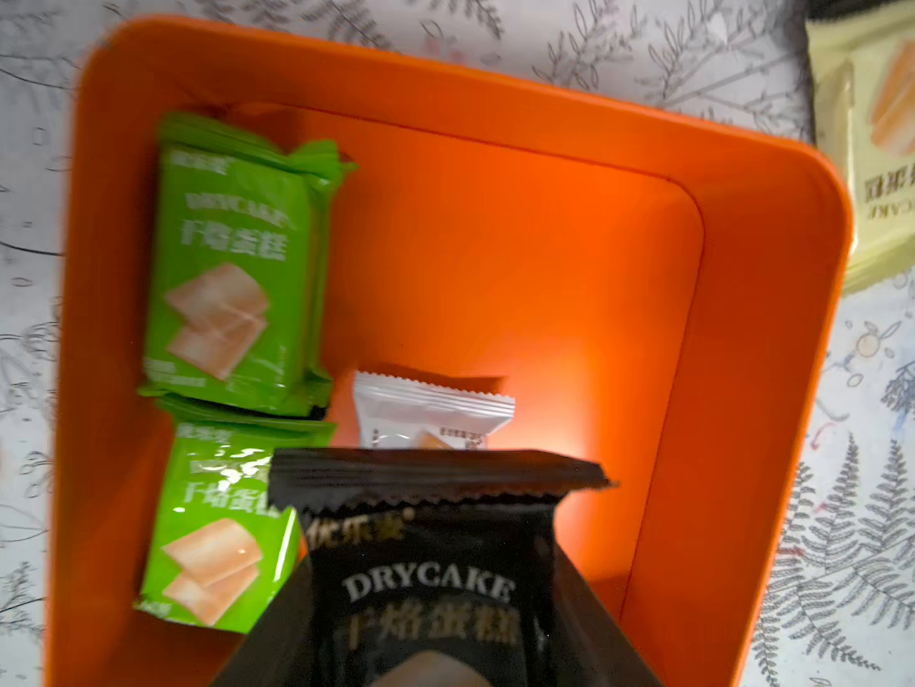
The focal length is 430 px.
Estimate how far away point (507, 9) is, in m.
0.15
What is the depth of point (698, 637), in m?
0.13
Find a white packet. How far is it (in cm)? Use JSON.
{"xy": [412, 415], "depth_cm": 14.9}
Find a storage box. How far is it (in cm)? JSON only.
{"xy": [599, 251], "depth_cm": 15.7}
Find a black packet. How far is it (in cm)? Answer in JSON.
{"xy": [438, 593], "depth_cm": 6.7}
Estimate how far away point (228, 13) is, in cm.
14.6
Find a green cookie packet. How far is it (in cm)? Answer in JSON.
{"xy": [225, 542], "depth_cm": 13.4}
